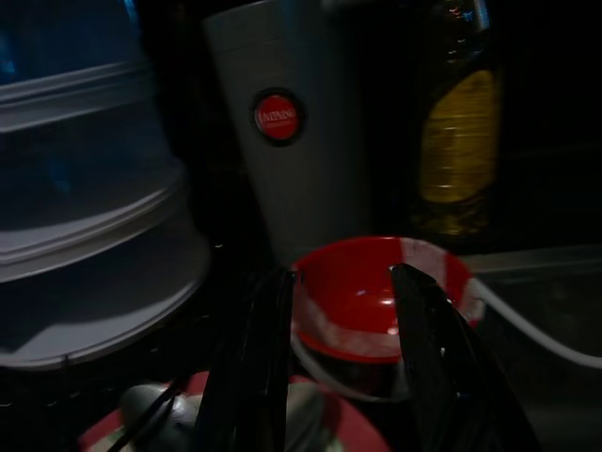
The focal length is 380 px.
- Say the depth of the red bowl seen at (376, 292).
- 304 mm.
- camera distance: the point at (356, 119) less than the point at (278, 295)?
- No.
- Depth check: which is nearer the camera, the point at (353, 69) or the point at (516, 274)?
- The point at (353, 69).
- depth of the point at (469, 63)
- 349 mm.
